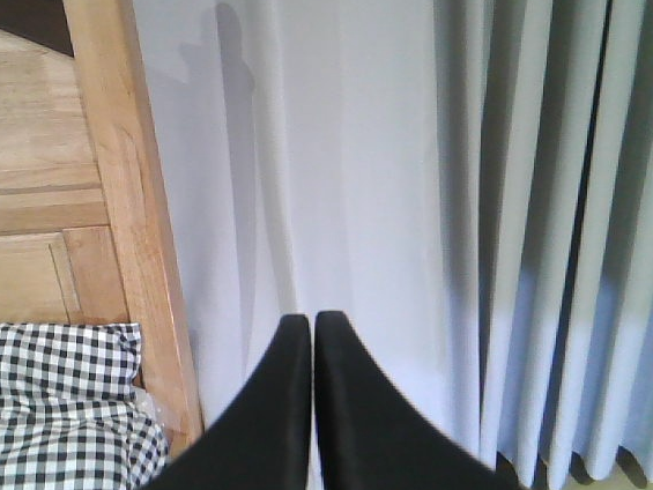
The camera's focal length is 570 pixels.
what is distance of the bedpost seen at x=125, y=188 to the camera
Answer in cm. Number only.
69.8
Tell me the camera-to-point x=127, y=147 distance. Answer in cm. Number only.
67.8
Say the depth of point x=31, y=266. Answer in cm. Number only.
74.5
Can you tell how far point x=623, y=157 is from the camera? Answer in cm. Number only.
98.2
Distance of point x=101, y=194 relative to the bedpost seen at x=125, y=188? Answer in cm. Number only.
3.4
